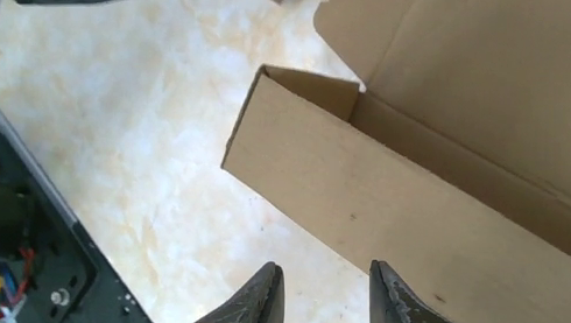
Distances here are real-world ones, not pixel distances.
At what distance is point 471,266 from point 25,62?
0.44 meters

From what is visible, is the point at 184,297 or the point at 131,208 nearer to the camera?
the point at 184,297

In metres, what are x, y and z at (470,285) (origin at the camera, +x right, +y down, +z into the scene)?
(0.064, 0.043, 0.167)

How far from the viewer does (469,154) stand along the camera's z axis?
0.26 m

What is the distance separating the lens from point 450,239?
0.558 feet

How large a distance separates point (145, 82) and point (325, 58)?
0.504 feet

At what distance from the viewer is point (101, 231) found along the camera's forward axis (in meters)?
0.41

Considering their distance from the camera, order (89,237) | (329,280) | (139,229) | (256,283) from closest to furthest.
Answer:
1. (256,283)
2. (329,280)
3. (139,229)
4. (89,237)

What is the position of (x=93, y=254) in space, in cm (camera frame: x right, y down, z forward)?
(-15.1, 7.5, 41.4)

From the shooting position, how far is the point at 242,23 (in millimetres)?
349

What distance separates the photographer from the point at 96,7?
43.1 centimetres

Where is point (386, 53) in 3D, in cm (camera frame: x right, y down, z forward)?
(5.9, -6.2, 29.0)

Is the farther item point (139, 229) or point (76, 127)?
point (76, 127)

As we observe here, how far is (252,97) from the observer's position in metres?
0.22

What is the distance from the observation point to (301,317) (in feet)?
1.01

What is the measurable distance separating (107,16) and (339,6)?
206 mm

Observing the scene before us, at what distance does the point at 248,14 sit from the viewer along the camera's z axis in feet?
1.14

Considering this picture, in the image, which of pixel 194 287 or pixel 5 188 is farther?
pixel 5 188

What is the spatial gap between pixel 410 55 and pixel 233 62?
0.410 ft

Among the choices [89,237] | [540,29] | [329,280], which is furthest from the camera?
[89,237]

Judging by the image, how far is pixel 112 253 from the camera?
1.323ft

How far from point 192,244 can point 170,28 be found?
0.515 ft

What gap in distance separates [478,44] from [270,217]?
161mm
